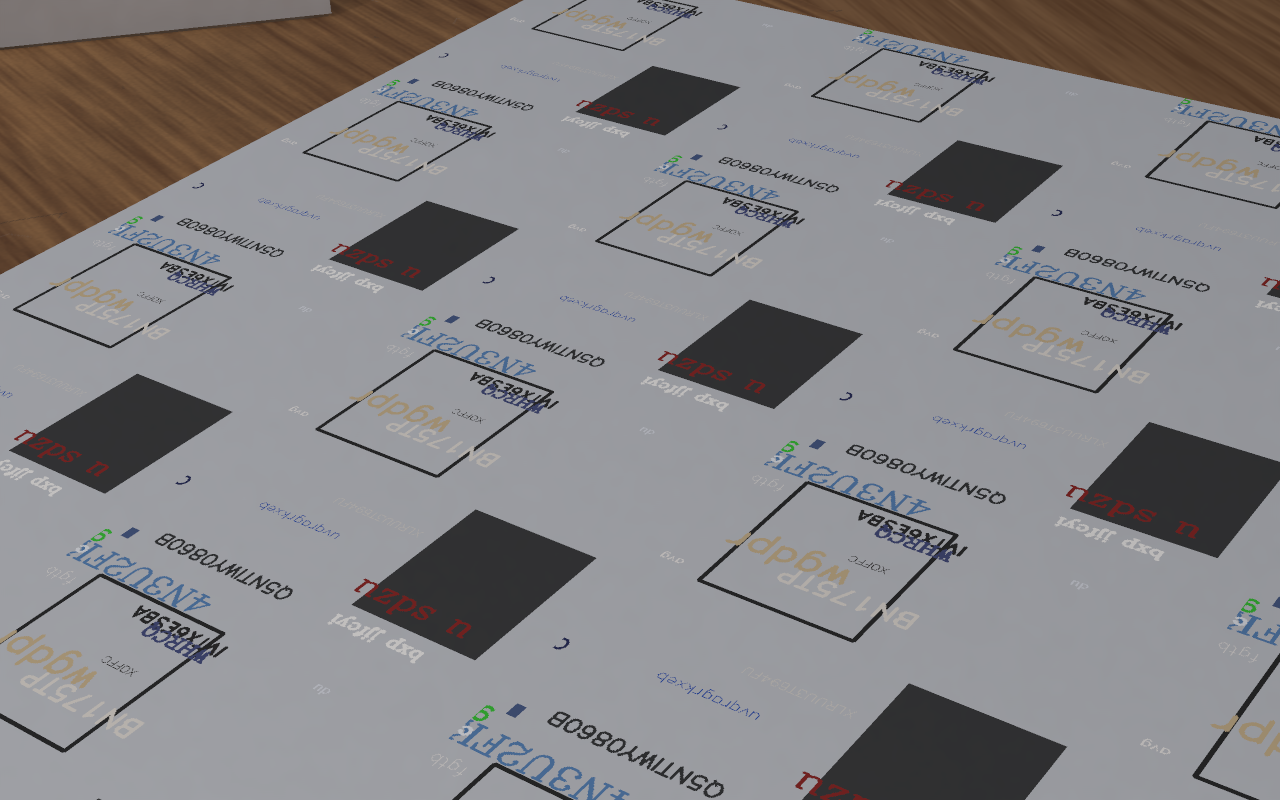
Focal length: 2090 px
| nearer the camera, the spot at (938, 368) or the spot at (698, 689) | spot at (698, 689) |
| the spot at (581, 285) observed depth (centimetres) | 31.2 |
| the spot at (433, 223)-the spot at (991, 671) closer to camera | spot at (991, 671) |
